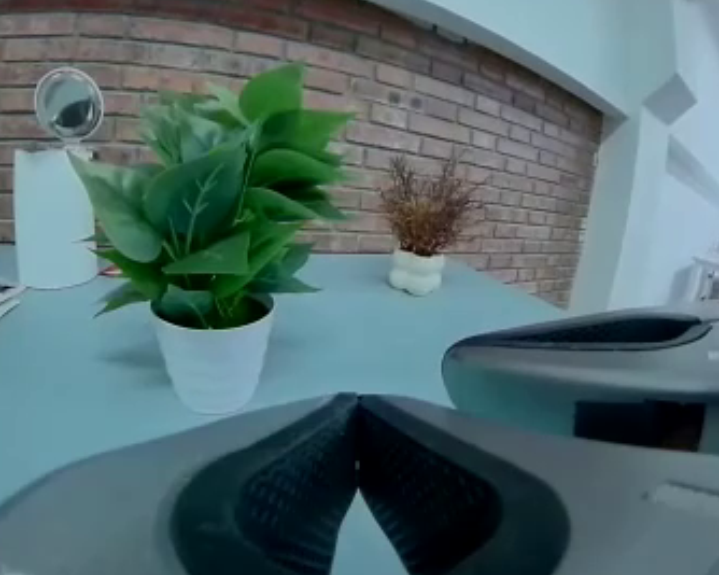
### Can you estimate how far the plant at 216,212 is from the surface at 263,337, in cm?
11.2 centimeters

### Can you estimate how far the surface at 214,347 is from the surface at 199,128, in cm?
16.0 centimeters

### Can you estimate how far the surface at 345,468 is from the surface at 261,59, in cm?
78.0 centimeters

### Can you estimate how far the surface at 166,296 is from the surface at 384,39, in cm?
82.4 centimeters

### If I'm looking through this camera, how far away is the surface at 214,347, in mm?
227 millimeters

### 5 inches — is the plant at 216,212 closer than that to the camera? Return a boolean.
False

